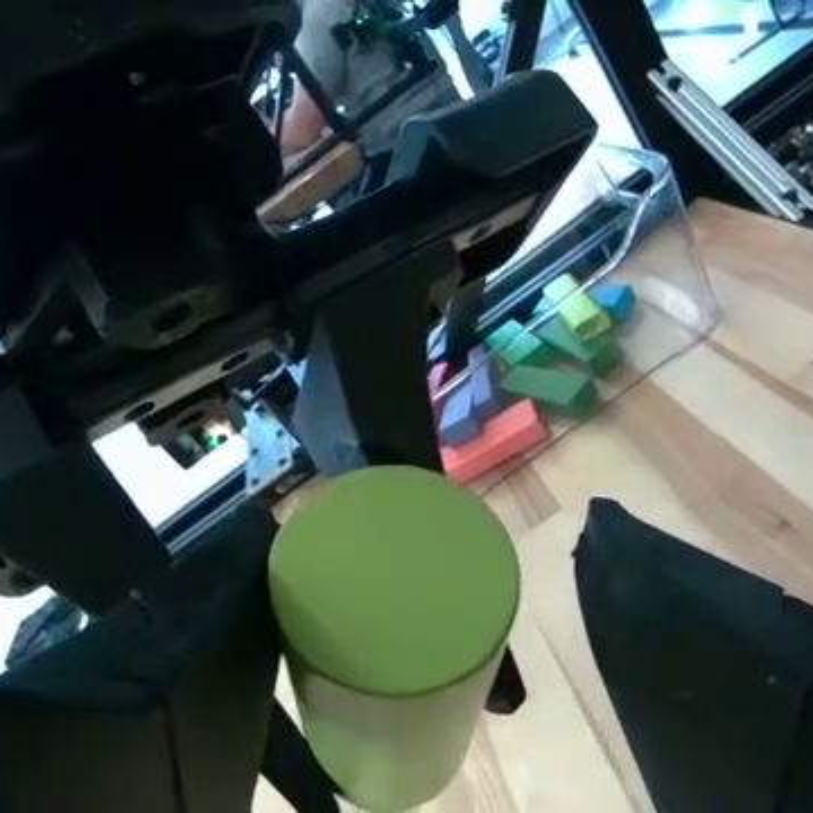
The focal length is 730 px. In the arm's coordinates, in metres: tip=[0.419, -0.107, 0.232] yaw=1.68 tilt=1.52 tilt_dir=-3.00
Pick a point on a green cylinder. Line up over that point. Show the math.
Green cylinder: pixel (391, 556)
Where the gripper would land: (429, 541)
Gap right in the picture: about 0.001 m
Gap up in the picture: about -0.020 m
Picture right, in the arm's axes = (cos(yaw), sin(yaw)) = (cos(1.68), sin(1.68)) = (-0.109, 0.994)
Picture up, in the arm's axes = (-sin(yaw), cos(yaw)) = (-0.994, -0.109)
Move = gap right * picture right + gap up * picture up = 0.001 * (-0.109, 0.994) + (-0.020) * (-0.994, -0.109) = (0.020, 0.003) m
Target = tip + move = (0.419, -0.107) + (0.020, 0.003) = (0.439, -0.104) m
Length of the move = sqrt(0.020^2 + 0.003^2) = 0.02022 m
Lined up already (within 0.02 m)? 0.02022 >= 0.02, so no
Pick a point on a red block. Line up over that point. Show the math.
Red block: pixel (518, 432)
Where the gripper would land: (429, 541)
Gap right in the picture: about -0.006 m (measured parallel to the ground, though from here the point appears right of the landing spot)
Gap up in the picture: about 0.333 m
Picture right, in the arm's axes = (cos(yaw), sin(yaw)) = (cos(1.68), sin(1.68)) = (-0.109, 0.994)
Picture up, in the arm's axes = (-sin(yaw), cos(yaw)) = (-0.994, -0.109)
Move = gap right * picture right + gap up * picture up = -0.006 * (-0.109, 0.994) + 0.333 * (-0.994, -0.109) = (-0.330, -0.042) m
Target = tip + move = (0.419, -0.107) + (-0.330, -0.042) = (0.089, -0.149) m
Length of the move = sqrt((-0.330)^2 + (-0.042)^2) = 0.333 m
Lined up already (within 0.02 m)? 0.333 >= 0.02, so no
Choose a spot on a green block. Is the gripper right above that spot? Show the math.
Green block: pixel (558, 387)
Where the gripper would land: (429, 541)
Gap right in the picture: about 0.030 m
Gap up in the picture: about 0.350 m
Picture right, in the arm's axes = (cos(yaw), sin(yaw)) = (cos(1.68), sin(1.68)) = (-0.109, 0.994)
Picture up, in the arm's axes = (-sin(yaw), cos(yaw)) = (-0.994, -0.109)
Move = gap right * picture right + gap up * picture up = 0.030 * (-0.109, 0.994) + 0.350 * (-0.994, -0.109) = (-0.351, -0.008) m
Target = tip + move = (0.419, -0.107) + (-0.351, -0.008) = (0.068, -0.115) m
Length of the move = sqrt((-0.351)^2 + (-0.008)^2) = 0.351 m
Lined up (within 0.02 m)? 0.351 >= 0.02, so no
